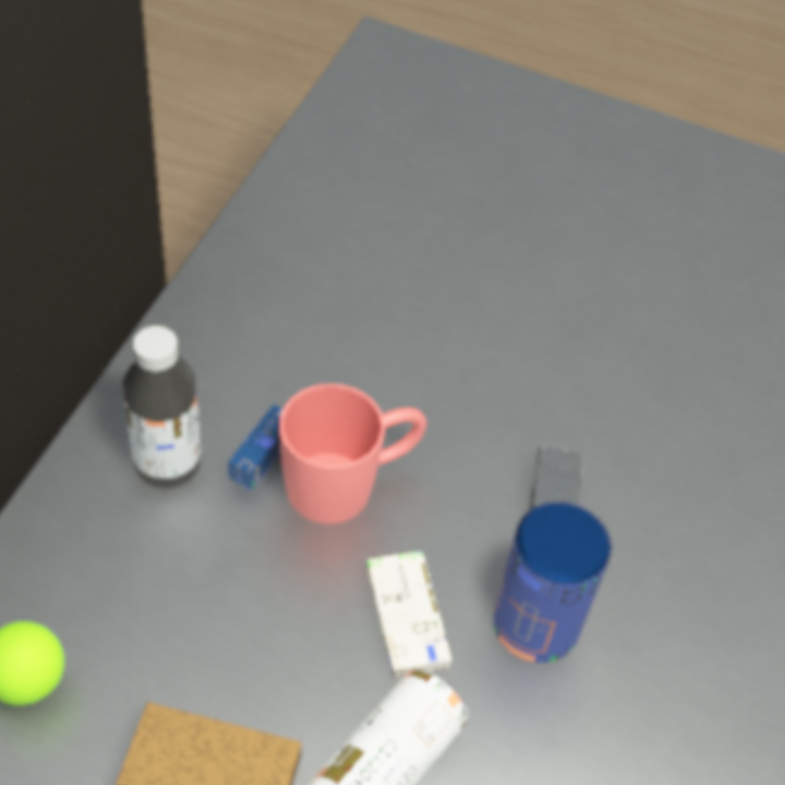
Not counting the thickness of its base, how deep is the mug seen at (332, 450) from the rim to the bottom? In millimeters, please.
Roughly 80 mm.
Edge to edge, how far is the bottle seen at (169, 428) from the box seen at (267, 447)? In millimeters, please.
Roughly 25 mm.
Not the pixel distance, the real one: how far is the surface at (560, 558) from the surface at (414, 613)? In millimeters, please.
Roughly 140 mm.
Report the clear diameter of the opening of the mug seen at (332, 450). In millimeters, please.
Roughly 73 mm.
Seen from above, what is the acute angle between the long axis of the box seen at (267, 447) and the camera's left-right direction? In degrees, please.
Roughly 61°.
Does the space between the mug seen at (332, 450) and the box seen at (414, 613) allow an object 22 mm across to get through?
Yes.
